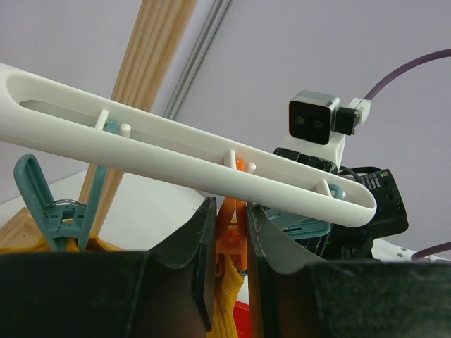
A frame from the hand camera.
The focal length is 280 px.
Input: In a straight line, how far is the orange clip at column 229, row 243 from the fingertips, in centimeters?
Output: 2.1
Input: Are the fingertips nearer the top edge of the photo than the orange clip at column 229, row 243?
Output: yes
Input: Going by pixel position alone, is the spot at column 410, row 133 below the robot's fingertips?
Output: no
